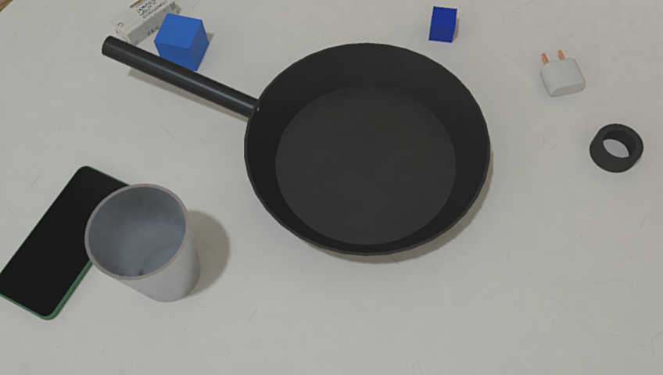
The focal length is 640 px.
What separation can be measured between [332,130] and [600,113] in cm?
28.7

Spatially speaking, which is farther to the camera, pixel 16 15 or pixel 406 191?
pixel 16 15

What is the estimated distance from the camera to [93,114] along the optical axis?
70.4 cm

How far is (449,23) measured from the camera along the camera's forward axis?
0.713 meters

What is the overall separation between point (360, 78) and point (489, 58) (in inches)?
5.90

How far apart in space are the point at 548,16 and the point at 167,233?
1.622 feet

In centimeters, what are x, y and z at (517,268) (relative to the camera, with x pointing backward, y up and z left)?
(-61.4, -7.7, -17.7)

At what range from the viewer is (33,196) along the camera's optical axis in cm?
66.2

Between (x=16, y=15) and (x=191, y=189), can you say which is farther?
(x=16, y=15)

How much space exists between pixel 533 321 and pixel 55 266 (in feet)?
1.489

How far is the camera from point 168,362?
1.913 feet

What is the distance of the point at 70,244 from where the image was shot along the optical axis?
2.060 ft

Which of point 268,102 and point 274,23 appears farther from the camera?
point 274,23

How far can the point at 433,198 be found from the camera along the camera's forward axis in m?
0.644

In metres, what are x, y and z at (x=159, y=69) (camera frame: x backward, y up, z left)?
(-0.652, 0.119, 0.175)

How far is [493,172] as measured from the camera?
660mm

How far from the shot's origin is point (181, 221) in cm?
57.2
